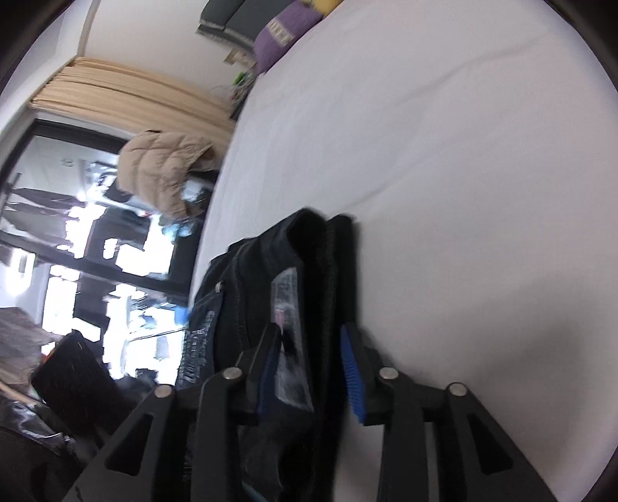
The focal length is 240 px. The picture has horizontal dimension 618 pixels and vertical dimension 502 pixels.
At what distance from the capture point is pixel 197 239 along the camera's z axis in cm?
173.4

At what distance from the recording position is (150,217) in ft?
7.58

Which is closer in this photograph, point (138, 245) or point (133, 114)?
point (133, 114)

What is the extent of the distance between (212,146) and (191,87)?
3.090ft

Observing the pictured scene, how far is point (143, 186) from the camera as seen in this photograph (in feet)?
3.88

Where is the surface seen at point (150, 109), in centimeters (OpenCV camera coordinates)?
(-124.7, -120.3, 123.7)

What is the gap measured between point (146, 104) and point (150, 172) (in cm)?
74.4

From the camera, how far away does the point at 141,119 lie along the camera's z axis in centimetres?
119.2

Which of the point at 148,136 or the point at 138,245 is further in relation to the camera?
the point at 138,245

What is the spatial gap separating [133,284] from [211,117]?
1458mm

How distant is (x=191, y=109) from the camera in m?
1.49

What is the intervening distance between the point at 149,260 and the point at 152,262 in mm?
51

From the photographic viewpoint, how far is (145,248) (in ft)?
7.83

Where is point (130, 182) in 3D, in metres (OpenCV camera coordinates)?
(-1.170, -0.539, 1.155)

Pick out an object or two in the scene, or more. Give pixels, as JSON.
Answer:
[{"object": "white bed", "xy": [463, 162]}]

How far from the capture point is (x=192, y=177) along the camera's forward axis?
1.43 m

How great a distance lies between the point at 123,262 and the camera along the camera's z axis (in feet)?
7.55

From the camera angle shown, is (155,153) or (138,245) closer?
(155,153)
